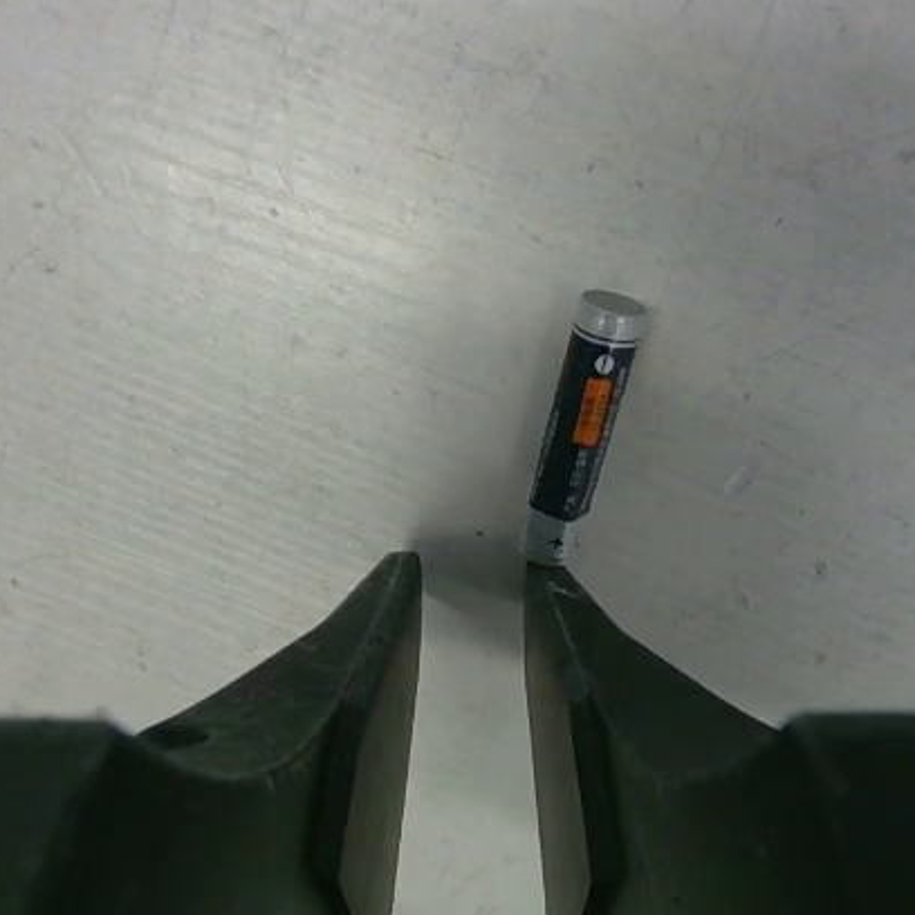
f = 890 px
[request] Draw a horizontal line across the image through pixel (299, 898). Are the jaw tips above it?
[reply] yes
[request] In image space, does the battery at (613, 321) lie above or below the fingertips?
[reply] above
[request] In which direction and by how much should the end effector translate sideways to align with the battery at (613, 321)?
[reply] 0.021 m to the right
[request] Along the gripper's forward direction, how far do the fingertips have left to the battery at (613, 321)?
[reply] roughly 0.013 m
